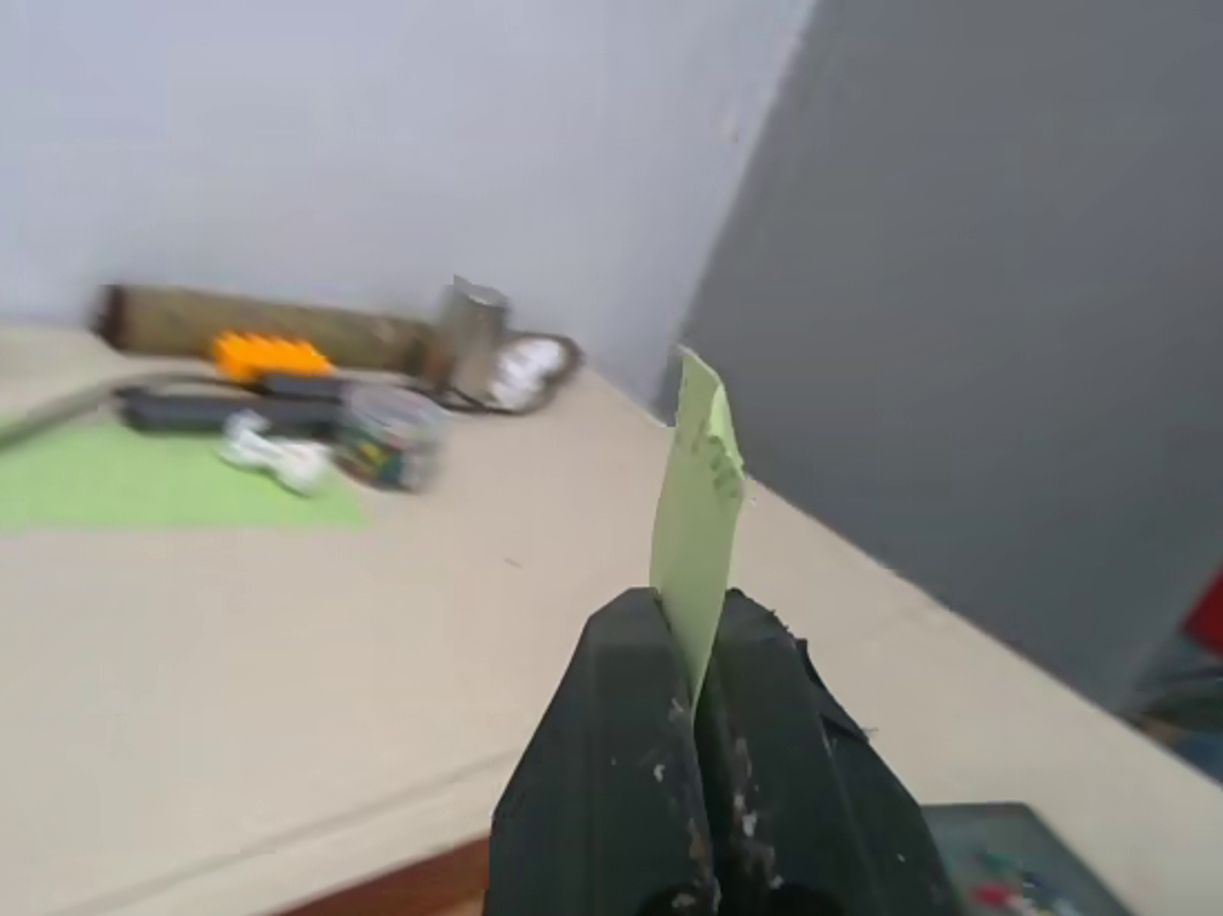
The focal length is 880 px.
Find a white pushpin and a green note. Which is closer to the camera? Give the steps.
White pushpin: pixel (296, 465), depth ≈ 45.4 cm
Green note: pixel (692, 599), depth ≈ 7.8 cm
Compare the depths: 7.8 < 45.4
Closer: green note
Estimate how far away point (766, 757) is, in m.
0.064
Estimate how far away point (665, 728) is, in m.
0.066
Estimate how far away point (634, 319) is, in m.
0.884
